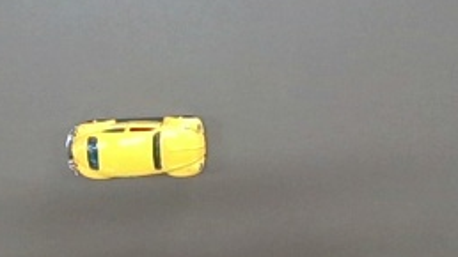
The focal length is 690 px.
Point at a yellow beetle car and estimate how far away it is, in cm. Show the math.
Position in the image: (164, 144)
Opposite edges: (66, 149), (204, 145)
Apparent size = sqrt((204 - 66)**2 + (149 - 145)**2) = 138 px
Physical size ~ 10.9 cm
Depth = focal length * physical size / apparent size = 690 * 10.9 / 138 = 54.5 cm
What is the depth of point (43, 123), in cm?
55.6
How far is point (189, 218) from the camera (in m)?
0.564
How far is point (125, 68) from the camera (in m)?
0.551
